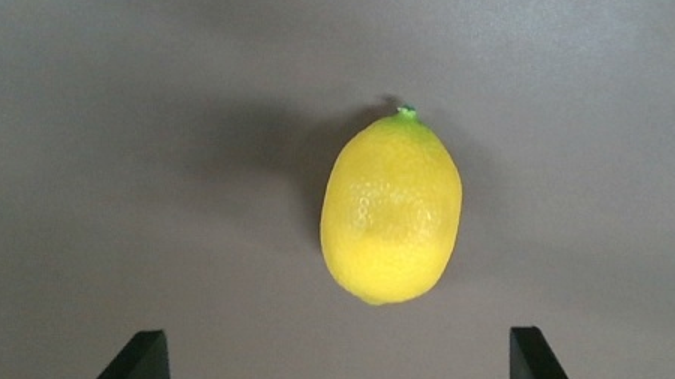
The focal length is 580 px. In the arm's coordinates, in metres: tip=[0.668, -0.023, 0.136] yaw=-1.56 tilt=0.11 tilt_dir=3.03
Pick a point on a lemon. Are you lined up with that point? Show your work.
Lemon: at (393, 193)
Going straight down, the gripper lands at: (353, 223)
Error right in the picture ≈ 0.016 m
Error up in the picture ≈ 0.013 m
Picture right, in the arm's axes = (cos(yaw), sin(yaw)) = (cos(-1.56), sin(-1.56)) = (0.011, -1.000)
Picture up, in the arm's axes = (-sin(yaw), cos(yaw)) = (1.000, 0.011)
Move = error right × picture right + error up × picture up = 0.016 × (0.011, -1.000) + 0.013 × (1.000, 0.011) = (0.013, -0.016) m
Target = tip + move = (0.668, -0.023) + (0.013, -0.016) = (0.681, -0.039) m
Length of the move = √(0.013² + (-0.016)²) = 0.021 m
Lined up (within 0.02 m)? 0.021 ≥ 0.02, so no
